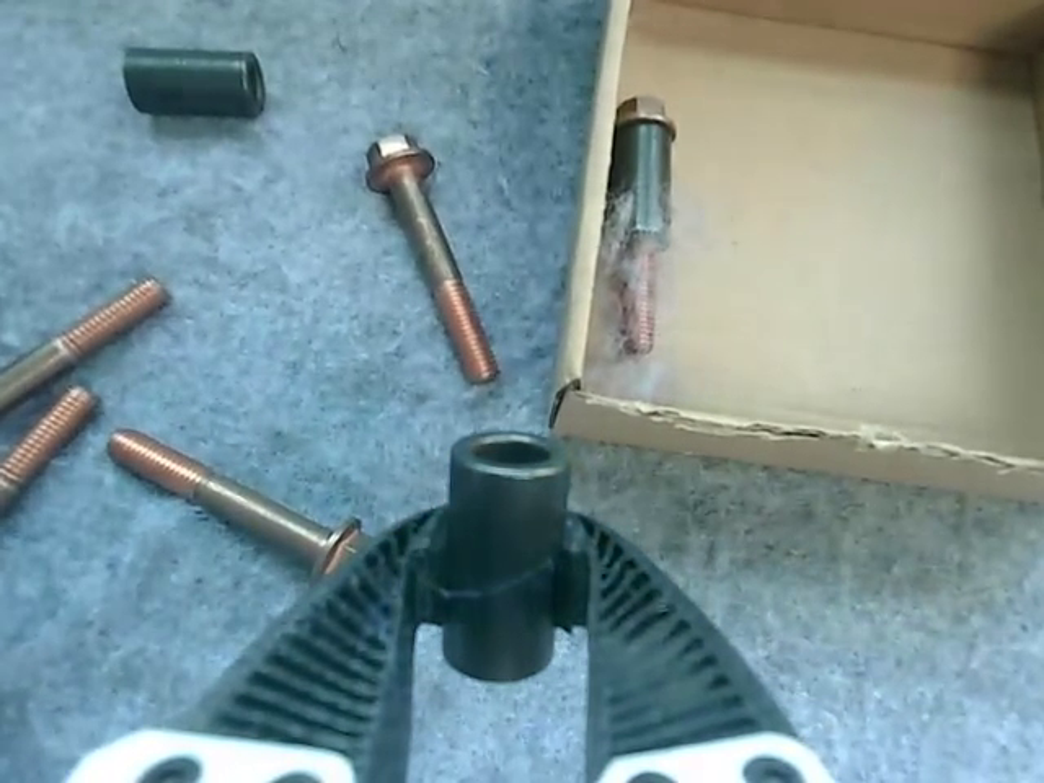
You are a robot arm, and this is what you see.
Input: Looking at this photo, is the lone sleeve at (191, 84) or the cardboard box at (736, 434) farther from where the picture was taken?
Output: the lone sleeve
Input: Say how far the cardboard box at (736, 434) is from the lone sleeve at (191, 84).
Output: 17.9 centimeters
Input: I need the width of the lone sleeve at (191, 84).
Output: 1.8 centimeters
